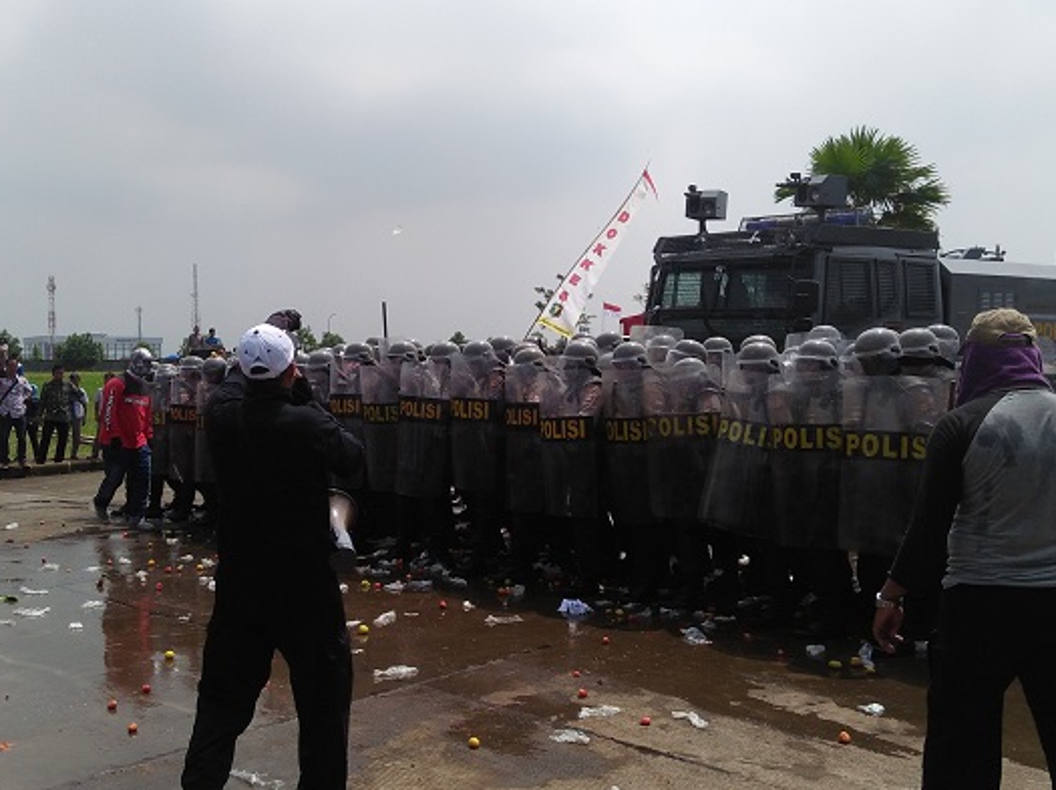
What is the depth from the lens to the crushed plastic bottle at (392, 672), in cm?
680.3
